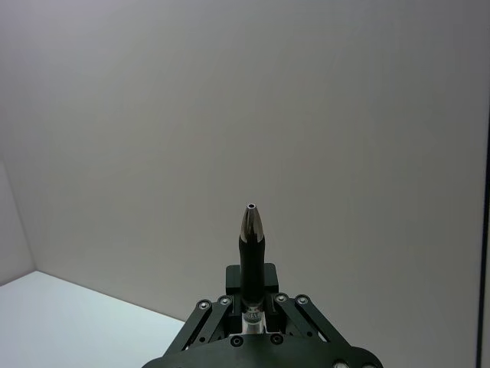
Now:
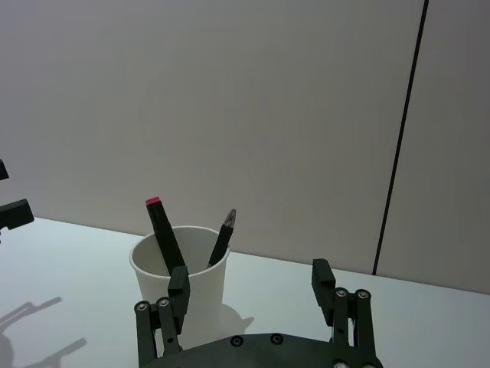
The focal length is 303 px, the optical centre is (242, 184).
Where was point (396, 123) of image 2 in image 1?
[479, 234]
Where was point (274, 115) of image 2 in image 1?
[324, 220]
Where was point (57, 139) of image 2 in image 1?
[131, 233]
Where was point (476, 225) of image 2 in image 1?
out of view
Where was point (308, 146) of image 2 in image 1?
[367, 254]
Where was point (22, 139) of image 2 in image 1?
[107, 232]
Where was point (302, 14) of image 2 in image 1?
[342, 119]
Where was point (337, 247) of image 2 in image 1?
out of view
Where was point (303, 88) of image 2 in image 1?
[353, 193]
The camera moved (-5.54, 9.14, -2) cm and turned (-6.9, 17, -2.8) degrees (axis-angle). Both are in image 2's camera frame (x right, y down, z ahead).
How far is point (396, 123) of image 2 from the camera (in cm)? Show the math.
In image 1: (479, 234)
Lens distortion: small
With the camera's turn undone = (479, 234) rotated by (6.9, -17, 2.8) degrees = (355, 200)
Shift in y = 200 - 123 = 77 px
Pixels from centre = 200 - 184 = 16 px
Depth = (focal length * move down - pixels from centre * move ahead) / shift = (303 * 9.14 - 16 * (-2)) / 77 = (2769.42 - (-32)) / 77 = 2801.42 / 77 = 36.4 cm
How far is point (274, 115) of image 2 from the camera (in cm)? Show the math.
In image 1: (324, 220)
Lens distortion: small
With the camera's turn undone = (324, 220) rotated by (6.9, -17, 2.8) degrees = (231, 184)
Shift in y = 184 - 115 = 69 px
Pixels from centre = 184 - 184 = 0 px
Depth = (focal length * move down - pixels from centre * move ahead) / shift = (303 * 9.14 - 0 * (-2)) / 69 = (2769.42 - 0) / 69 = 2769.42 / 69 = 40.1 cm
